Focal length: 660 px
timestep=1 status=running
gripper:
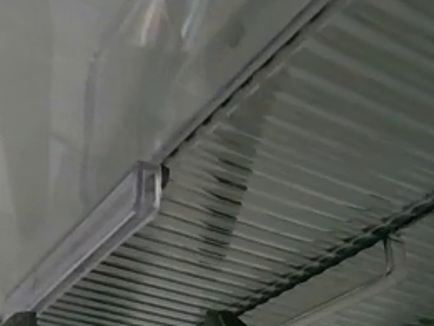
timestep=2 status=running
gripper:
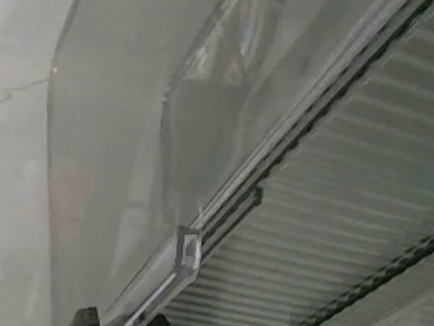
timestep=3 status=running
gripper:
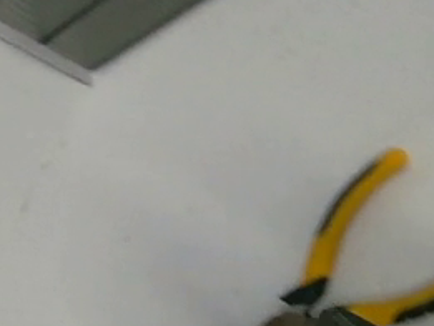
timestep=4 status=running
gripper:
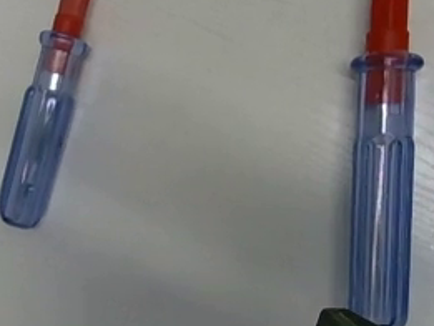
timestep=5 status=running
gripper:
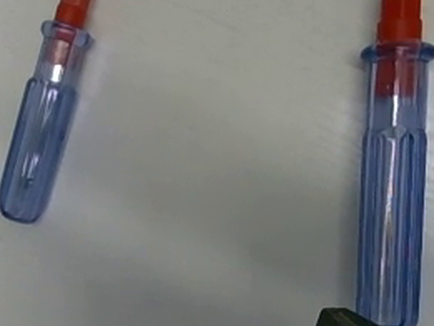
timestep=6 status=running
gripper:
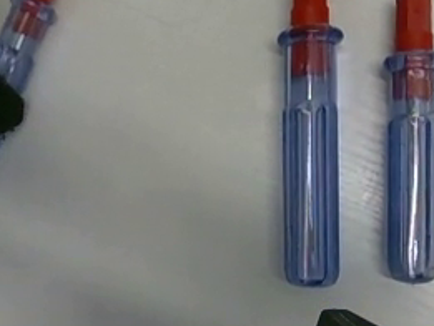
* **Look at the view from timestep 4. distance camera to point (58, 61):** 26.2cm
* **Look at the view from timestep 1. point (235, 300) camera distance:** 15.7cm
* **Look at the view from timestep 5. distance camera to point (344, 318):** 13.7cm
